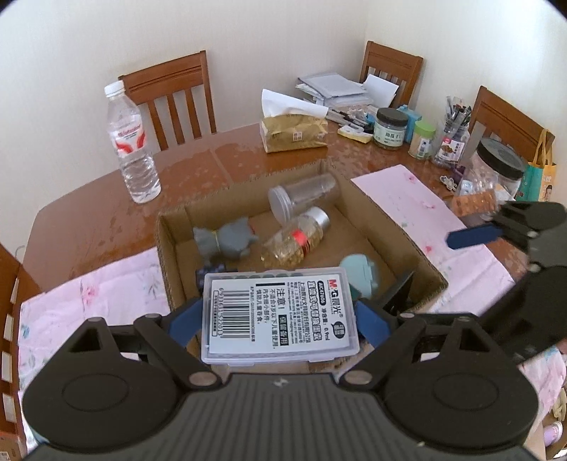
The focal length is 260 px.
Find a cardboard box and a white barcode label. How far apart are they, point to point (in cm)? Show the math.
Cardboard box: at (361, 228), depth ~ 34.4 cm
White barcode label: at (286, 314), depth ~ 14.0 cm
Offset in the image plane ~ 11.9 cm
Depth offset = 34.4 - 14.0 = 20.4 cm
Total distance = sqrt(offset in the image plane**2 + depth offset**2) = sqrt(11.9**2 + 20.4**2) = 23.6 cm
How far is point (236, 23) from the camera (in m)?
0.877
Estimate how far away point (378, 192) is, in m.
0.429
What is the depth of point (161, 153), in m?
0.548
